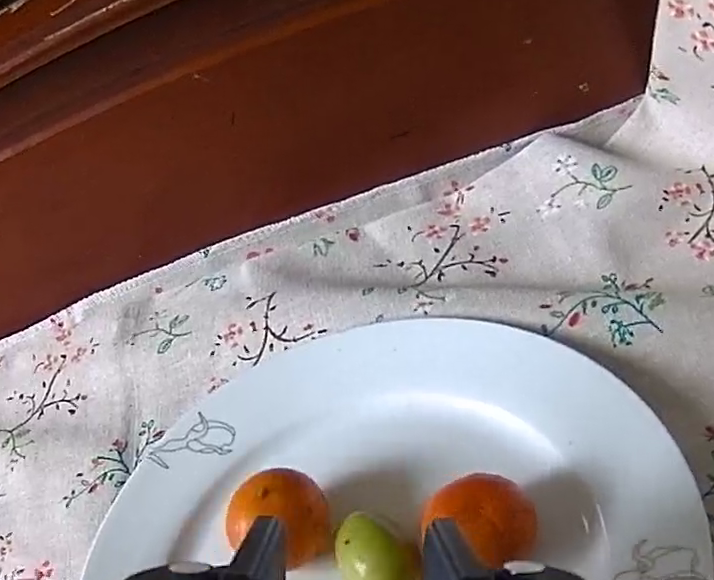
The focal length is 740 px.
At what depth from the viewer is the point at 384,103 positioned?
12.77 inches

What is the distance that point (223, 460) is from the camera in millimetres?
266

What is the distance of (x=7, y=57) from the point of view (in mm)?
269

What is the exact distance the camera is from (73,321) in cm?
37.1

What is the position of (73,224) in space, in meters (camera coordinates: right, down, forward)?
(-0.138, -0.034, 0.345)

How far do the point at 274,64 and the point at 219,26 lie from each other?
2.9 centimetres

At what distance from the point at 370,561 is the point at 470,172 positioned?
202mm

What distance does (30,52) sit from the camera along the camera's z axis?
0.269m

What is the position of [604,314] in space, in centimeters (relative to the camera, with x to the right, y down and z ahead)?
(8.9, 0.8, 25.8)

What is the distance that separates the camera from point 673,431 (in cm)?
22.4

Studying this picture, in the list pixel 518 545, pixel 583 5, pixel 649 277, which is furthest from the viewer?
pixel 583 5

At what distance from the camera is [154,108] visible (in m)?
0.311

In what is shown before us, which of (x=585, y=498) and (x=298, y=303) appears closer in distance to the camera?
(x=585, y=498)

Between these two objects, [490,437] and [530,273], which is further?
[530,273]

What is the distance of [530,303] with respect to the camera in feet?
0.899

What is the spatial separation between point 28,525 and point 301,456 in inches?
5.23

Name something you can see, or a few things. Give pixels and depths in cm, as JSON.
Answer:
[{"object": "green fruit", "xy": [376, 558], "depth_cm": 20.2}, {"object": "white plate", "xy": [409, 352], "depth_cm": 27.2}]

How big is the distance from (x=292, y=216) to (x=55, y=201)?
0.379 feet
